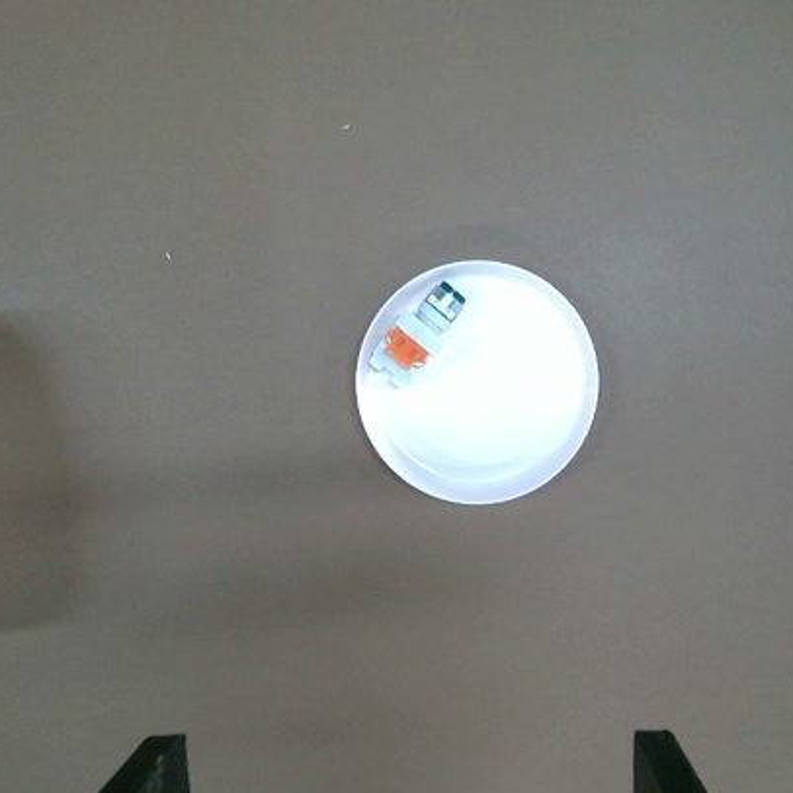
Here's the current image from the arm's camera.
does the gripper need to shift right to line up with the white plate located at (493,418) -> yes
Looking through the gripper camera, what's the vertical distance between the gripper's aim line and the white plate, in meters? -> To line the gripper up with the white plate in its own frame, it must move 0.051 m up.
